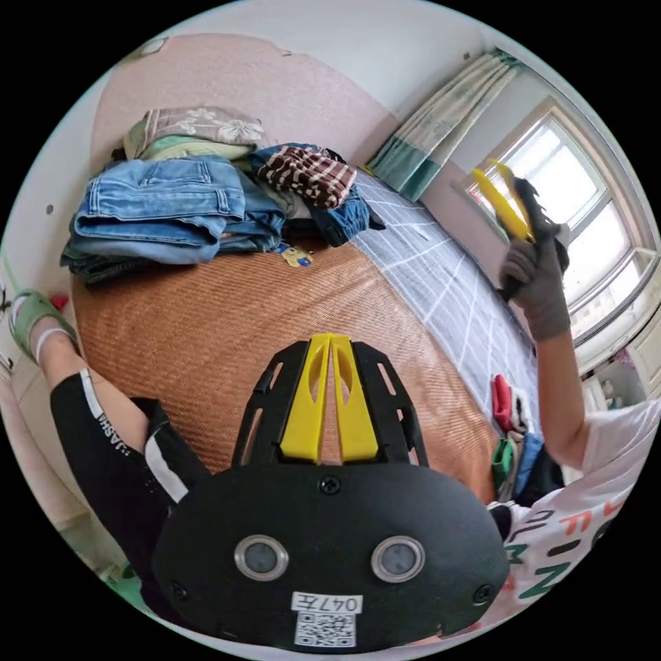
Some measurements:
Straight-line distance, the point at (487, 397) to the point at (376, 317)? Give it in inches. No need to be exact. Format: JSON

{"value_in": 41}

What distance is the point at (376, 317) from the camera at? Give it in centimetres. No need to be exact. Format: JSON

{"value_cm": 77}

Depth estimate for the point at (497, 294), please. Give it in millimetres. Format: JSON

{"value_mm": 2678}

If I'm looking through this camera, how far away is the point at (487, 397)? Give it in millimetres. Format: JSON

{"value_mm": 1021}

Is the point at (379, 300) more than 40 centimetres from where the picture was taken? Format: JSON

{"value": true}

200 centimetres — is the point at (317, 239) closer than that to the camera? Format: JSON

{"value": true}

